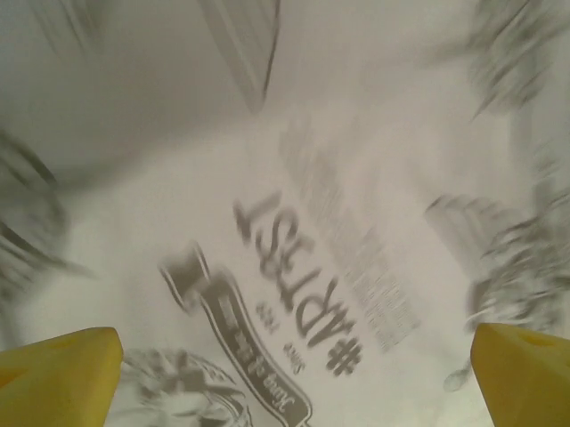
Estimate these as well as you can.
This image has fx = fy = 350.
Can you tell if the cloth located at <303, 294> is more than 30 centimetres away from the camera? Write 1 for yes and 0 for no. 0
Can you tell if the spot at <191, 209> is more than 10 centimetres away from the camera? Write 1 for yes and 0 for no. 1
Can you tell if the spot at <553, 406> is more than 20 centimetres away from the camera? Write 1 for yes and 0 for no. 0
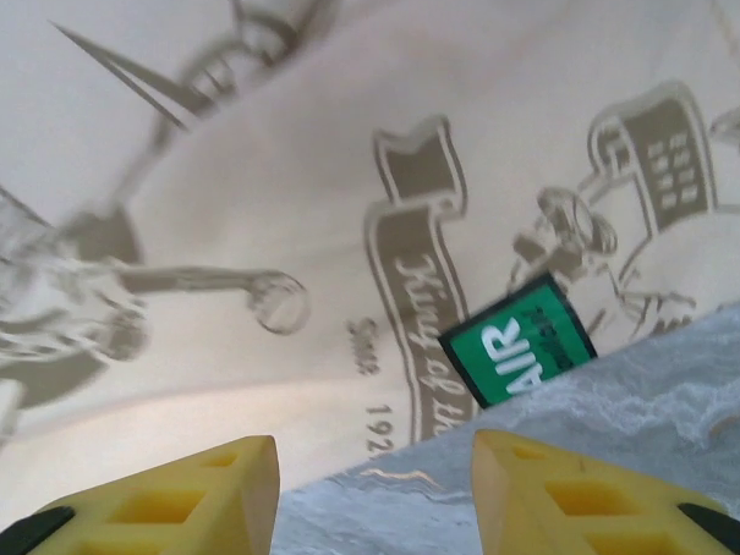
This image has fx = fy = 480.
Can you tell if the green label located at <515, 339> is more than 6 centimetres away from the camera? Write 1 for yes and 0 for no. 1
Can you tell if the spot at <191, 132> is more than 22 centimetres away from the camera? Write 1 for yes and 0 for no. 0
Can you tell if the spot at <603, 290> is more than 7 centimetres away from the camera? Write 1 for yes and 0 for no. 1
